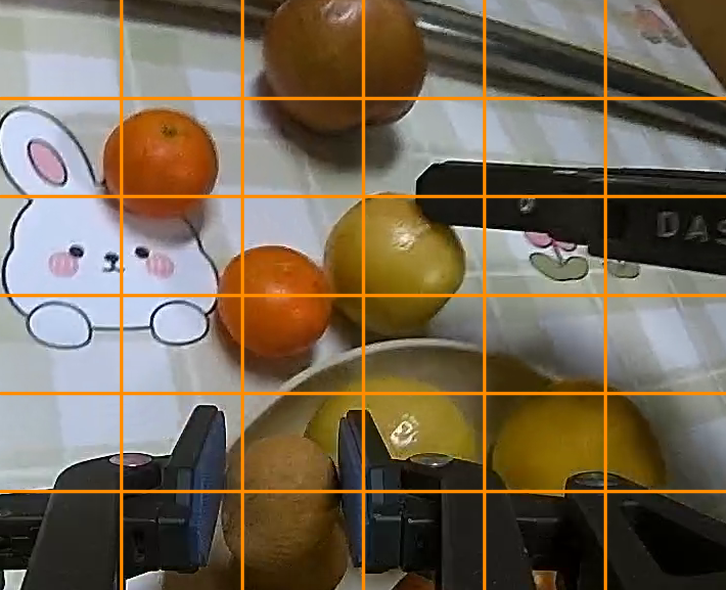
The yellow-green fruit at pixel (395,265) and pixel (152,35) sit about 14 centimetres from each other.
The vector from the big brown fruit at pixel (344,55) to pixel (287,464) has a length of 17 centimetres.
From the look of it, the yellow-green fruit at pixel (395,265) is 22 centimetres from the camera.
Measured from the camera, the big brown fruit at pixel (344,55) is 25 centimetres away.
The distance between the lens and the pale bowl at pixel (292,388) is 19 centimetres.
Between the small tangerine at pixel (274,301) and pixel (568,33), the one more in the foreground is the small tangerine at pixel (274,301).
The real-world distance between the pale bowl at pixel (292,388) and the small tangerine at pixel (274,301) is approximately 3 centimetres.
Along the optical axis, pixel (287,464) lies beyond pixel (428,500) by 3 centimetres.
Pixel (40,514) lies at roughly 9 centimetres from the camera.
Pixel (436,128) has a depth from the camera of 33 centimetres.
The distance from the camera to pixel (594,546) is 8 centimetres.
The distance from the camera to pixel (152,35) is 28 centimetres.
